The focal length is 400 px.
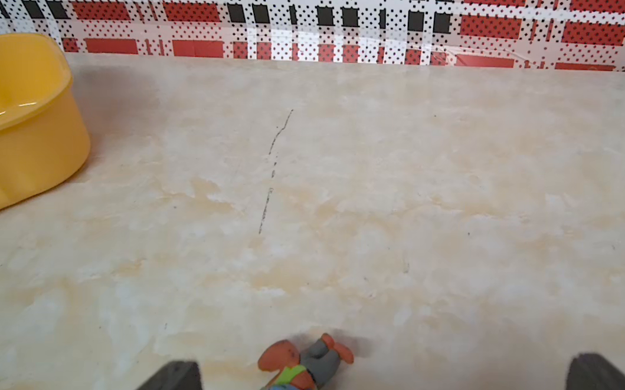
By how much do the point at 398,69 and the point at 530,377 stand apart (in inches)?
13.75

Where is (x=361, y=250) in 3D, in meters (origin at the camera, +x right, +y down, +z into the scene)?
(0.035, 0.035, 0.271)

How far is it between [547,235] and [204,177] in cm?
26.7

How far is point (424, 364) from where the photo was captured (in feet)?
0.699

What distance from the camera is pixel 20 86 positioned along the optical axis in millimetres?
422

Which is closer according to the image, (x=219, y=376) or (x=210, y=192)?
(x=219, y=376)

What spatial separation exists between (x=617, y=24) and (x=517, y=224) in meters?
0.295

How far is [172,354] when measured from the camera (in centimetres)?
23.8

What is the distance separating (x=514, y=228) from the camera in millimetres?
267

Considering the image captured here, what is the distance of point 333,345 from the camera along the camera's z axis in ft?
0.701

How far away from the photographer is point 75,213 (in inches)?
12.86

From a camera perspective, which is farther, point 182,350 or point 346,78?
point 346,78

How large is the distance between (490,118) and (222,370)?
1.002 feet

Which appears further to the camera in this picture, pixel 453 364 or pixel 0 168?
pixel 0 168

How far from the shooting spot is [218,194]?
0.326 metres

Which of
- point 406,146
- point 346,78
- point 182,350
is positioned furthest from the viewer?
point 346,78

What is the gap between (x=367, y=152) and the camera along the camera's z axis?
1.133 ft

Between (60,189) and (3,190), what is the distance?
35 millimetres

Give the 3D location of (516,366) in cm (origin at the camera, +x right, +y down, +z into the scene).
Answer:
(11.1, 8.6, 20.5)

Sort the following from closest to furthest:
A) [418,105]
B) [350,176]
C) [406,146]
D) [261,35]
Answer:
1. [350,176]
2. [406,146]
3. [418,105]
4. [261,35]

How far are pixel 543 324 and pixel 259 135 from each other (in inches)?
10.76

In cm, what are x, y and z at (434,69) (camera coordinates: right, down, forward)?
(14.8, -14.1, 45.2)

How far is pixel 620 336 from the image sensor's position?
20.6cm
